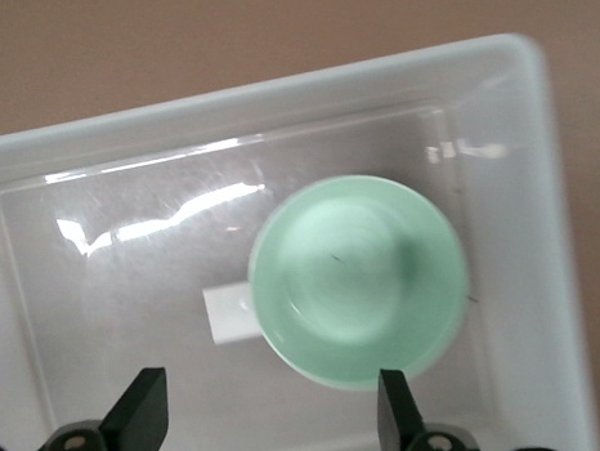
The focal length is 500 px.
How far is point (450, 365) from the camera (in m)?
0.33
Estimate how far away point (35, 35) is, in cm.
31.2
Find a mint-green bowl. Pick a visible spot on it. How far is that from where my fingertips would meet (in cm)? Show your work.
Where the fingertips would meet: pixel (271, 410), depth ≈ 16.4 cm
Mint-green bowl: pixel (357, 275), depth ≈ 32.7 cm
Forward = object depth − fingertip depth = 32.7 − 16.4 = 16.3 cm
Right of the fingertips ≈ 4.6 cm
Down from the fingertips ≈ -2.8 cm
Total distance = √(forward² + right² + down²) = √(16.3² + 4.6² + (-2.8)²) = 17.2 cm
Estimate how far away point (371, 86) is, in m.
0.25
